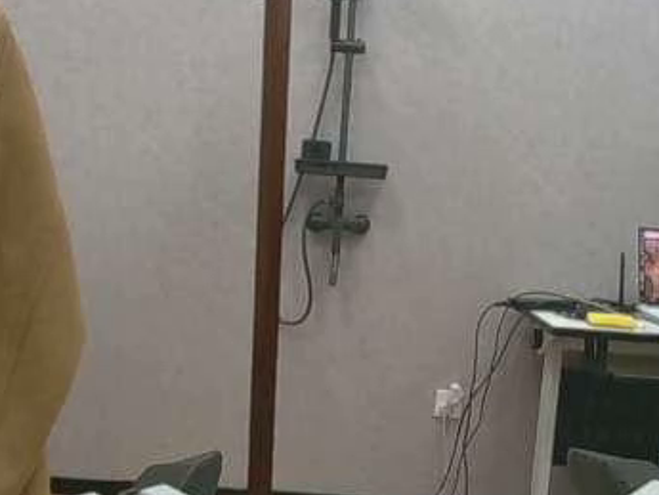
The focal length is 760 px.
[request] From where the camera stands, is the surface at (547, 197) or the surface at (31, 423) closer?
[reply] surface at (31, 423)
[request] The surface at (547, 197) is how far from the surface at (113, 367) (meters)? Just the number.
[reply] 1.48
[request] At what distance from the camera does the surface at (541, 184) appear (meters)? Just the number.
[reply] 2.33
[request] How far from the surface at (321, 172) is the surface at (541, 184) (meters)? Just the number.
[reply] 0.69
[request] What is the Euclidean distance between the surface at (419, 180) and the surface at (510, 461) (meters)? Just the number.
[reply] 0.95
[request] I need to know if the surface at (419, 180) is closer than 4.6 m to the camera.
[reply] yes
